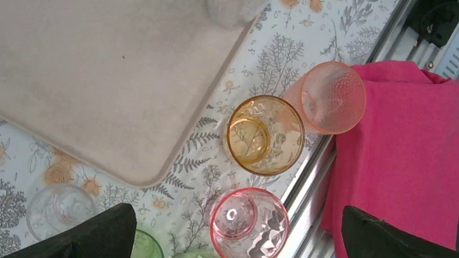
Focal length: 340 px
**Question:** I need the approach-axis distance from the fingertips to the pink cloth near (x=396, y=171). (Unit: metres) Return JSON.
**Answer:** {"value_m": 0.194}

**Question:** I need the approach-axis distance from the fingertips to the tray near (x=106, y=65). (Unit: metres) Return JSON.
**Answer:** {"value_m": 0.262}

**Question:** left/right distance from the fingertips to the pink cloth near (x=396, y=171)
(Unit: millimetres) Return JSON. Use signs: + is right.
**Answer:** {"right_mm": 203}

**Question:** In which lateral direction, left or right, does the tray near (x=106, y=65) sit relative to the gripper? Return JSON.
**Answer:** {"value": "left"}

